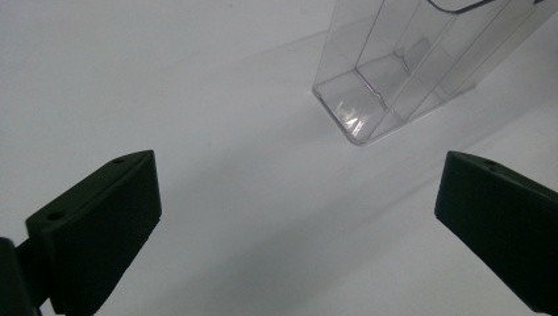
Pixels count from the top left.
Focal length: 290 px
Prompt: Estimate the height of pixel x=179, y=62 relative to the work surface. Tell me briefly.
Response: It's 0.0 cm up.

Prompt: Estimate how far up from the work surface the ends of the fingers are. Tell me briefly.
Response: The tips are 6.6 cm up.

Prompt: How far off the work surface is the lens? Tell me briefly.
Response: It's 16.6 cm up.

